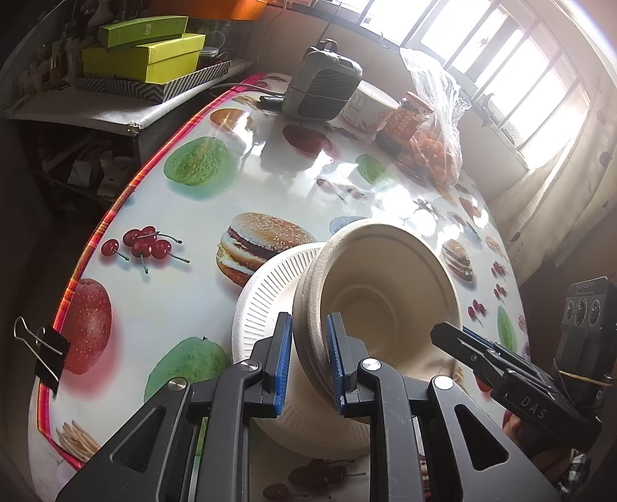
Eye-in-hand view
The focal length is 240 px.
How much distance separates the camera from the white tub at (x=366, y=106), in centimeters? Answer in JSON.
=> {"estimate_cm": 39.0}
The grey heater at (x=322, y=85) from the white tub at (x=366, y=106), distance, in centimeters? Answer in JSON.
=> {"estimate_cm": 14.0}
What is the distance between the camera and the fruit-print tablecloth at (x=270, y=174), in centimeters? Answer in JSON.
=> {"estimate_cm": 26.5}
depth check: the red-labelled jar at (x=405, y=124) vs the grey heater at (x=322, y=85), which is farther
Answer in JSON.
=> {"estimate": "red-labelled jar"}
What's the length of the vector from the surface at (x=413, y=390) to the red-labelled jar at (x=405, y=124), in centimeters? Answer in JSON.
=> {"estimate_cm": 45.8}
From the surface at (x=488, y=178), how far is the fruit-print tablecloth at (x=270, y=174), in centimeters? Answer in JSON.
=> {"estimate_cm": 84.0}
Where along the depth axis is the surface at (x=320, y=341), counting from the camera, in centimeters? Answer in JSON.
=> {"estimate_cm": 10.8}
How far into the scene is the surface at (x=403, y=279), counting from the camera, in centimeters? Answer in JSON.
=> {"estimate_cm": 18.0}
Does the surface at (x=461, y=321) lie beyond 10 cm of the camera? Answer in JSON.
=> {"estimate": true}
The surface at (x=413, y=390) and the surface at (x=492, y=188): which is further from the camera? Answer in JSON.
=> {"estimate": "surface at (x=492, y=188)"}
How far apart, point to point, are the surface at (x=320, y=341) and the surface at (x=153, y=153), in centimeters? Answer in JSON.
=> {"estimate_cm": 44.9}
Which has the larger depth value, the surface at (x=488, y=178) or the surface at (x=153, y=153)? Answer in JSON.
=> {"estimate": "surface at (x=488, y=178)"}
